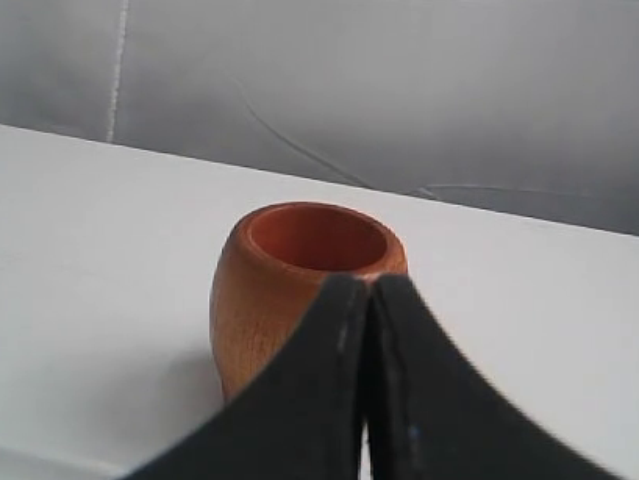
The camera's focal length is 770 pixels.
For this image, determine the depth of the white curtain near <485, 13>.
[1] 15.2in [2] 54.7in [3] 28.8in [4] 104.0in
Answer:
3
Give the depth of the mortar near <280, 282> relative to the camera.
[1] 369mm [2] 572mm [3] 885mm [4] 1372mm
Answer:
1
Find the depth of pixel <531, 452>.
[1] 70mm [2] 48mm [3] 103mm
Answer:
1
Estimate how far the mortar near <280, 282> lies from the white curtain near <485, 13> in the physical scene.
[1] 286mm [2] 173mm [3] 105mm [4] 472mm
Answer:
4
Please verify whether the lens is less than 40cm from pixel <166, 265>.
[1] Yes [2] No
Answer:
2
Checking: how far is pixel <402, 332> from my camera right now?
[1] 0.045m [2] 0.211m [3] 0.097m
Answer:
3
